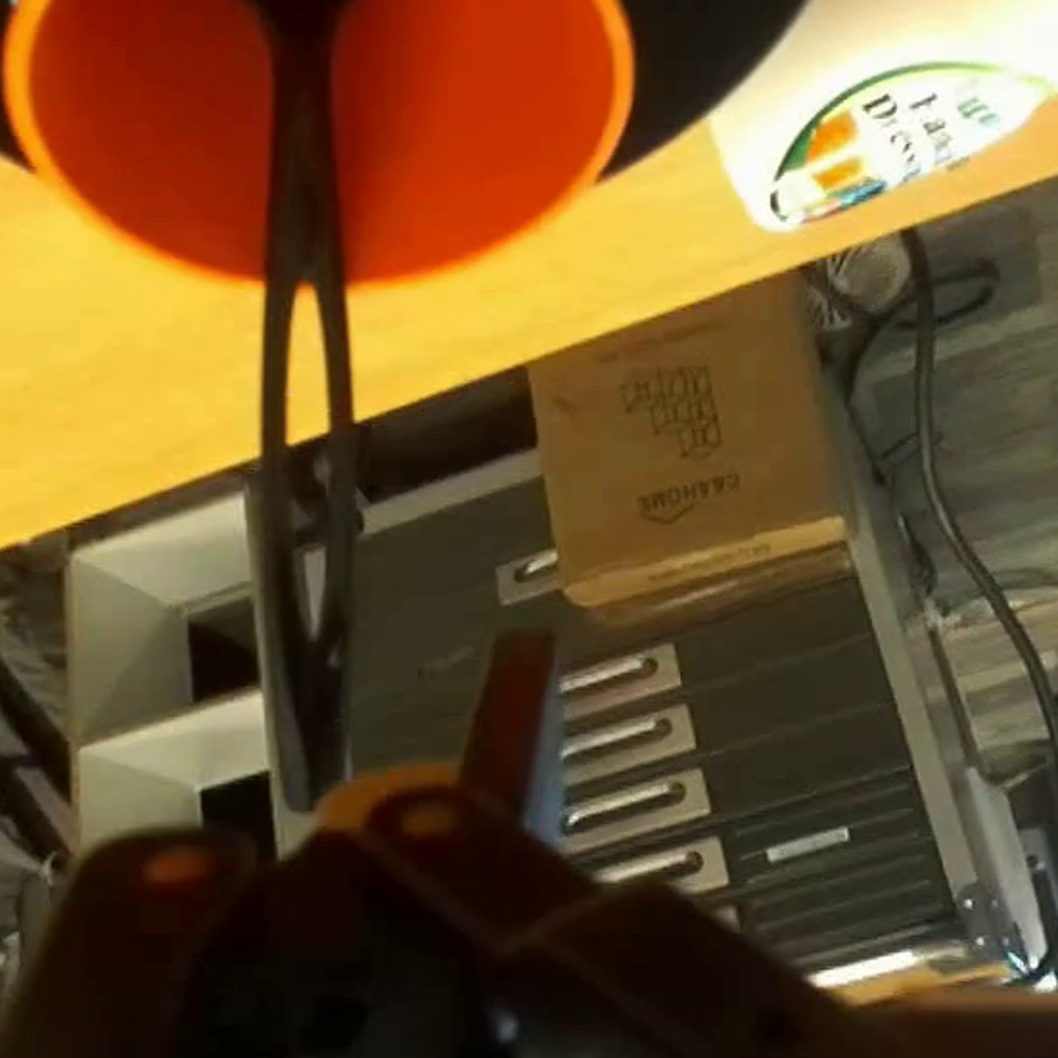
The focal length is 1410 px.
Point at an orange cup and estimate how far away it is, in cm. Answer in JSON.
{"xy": [480, 56], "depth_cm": 20.9}
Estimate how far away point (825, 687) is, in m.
1.382
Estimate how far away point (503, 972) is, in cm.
9.6
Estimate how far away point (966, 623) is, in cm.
249.3
